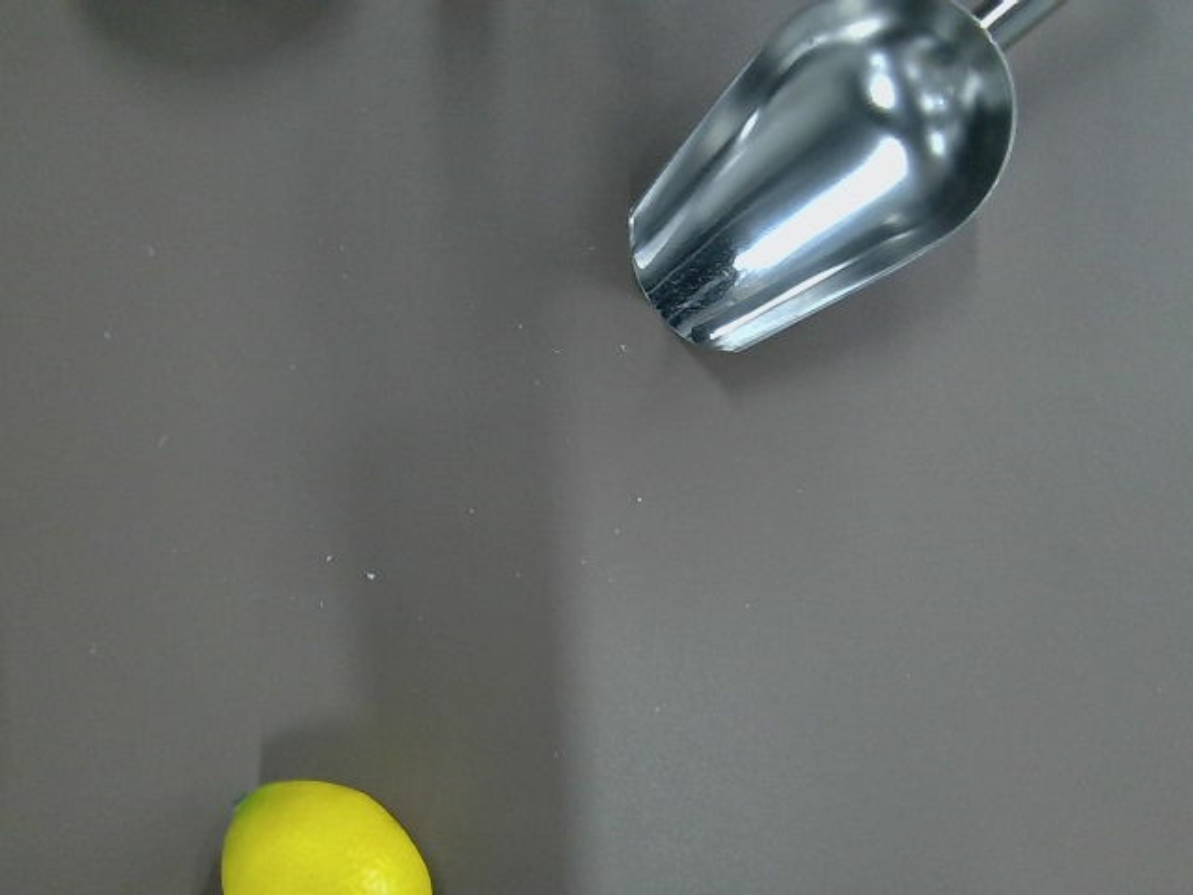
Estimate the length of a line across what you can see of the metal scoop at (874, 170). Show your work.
True size ≈ 9.8 cm
Endpoints: (758, 54), (943, 239)
Size in pixels = √((943 - 758)² + (239 - 54)²) = 262 px
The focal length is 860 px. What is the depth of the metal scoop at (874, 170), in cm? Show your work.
Depth = focal length × true size / size in pixels = 860 × 9.8 / 262 = 32.2 cm
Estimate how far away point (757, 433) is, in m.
0.35
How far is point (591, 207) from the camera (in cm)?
35.4
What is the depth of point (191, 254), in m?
0.37
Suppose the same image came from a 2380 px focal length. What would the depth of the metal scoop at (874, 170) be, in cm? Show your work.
Depth = focal length × true size / size in pixels = 2380 × 9.8 / 262 = 89.0 cm
